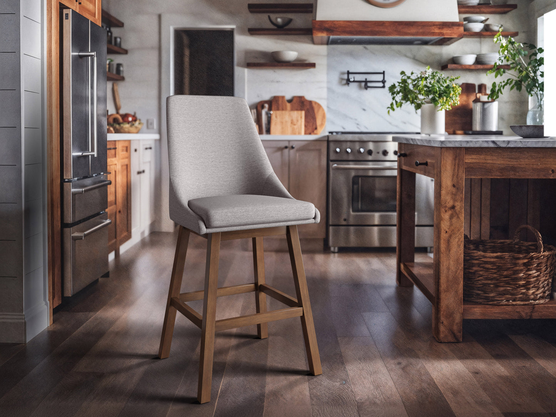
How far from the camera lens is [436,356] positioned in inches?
72.7

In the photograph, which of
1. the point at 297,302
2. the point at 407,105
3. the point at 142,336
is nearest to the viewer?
the point at 297,302

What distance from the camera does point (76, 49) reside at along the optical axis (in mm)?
2346

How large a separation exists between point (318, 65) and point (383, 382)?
340 centimetres

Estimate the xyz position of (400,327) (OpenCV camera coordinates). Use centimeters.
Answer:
(53, 51, 216)

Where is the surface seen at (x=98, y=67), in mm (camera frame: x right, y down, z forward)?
(-939, -739, 2615)

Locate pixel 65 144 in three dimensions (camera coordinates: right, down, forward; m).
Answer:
(-0.97, -0.30, 2.29)

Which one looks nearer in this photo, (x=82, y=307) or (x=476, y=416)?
(x=476, y=416)

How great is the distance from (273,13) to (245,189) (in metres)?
3.00

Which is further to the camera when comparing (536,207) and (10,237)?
(536,207)

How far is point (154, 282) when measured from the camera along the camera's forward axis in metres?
2.83

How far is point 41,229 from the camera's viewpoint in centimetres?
212

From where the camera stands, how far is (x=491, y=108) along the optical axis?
4.27 meters

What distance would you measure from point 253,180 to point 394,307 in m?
1.01

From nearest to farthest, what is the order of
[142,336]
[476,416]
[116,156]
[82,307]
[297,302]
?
[476,416] → [297,302] → [142,336] → [82,307] → [116,156]

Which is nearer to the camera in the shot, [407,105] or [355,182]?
[355,182]

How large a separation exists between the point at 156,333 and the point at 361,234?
210 centimetres

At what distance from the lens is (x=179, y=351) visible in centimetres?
188

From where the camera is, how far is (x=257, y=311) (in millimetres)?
2031

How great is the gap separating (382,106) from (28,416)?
150 inches

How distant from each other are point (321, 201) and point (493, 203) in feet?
4.73

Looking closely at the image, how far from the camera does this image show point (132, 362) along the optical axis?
178cm

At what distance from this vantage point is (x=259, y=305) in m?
1.99
